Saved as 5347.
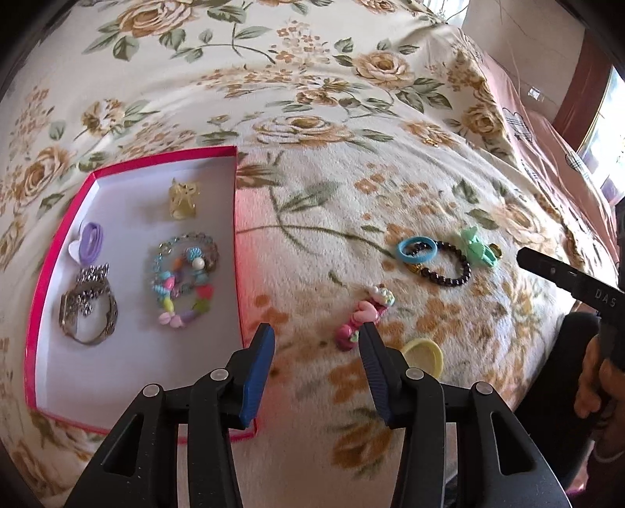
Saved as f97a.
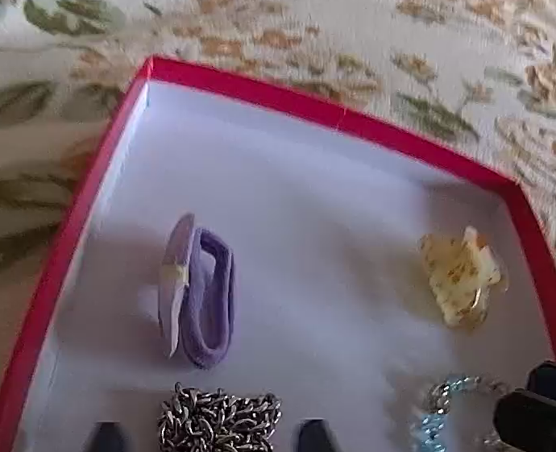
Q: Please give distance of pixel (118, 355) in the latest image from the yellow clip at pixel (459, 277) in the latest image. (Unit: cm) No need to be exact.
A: Roughly 15 centimeters
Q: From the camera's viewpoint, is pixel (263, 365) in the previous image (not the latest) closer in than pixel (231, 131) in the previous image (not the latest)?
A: Yes
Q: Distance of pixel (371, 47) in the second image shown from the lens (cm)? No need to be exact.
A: Roughly 38 centimeters
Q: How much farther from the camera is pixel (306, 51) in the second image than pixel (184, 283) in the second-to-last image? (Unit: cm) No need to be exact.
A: 17 centimeters
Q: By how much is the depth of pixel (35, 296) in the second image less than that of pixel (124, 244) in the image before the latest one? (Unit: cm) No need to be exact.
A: 6 centimeters
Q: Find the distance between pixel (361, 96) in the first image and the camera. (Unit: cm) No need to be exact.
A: Roughly 47 centimeters
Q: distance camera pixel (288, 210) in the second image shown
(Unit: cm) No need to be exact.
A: Roughly 23 centimeters
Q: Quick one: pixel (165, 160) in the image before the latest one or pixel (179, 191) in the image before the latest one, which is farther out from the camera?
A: Pixel (165, 160) in the image before the latest one
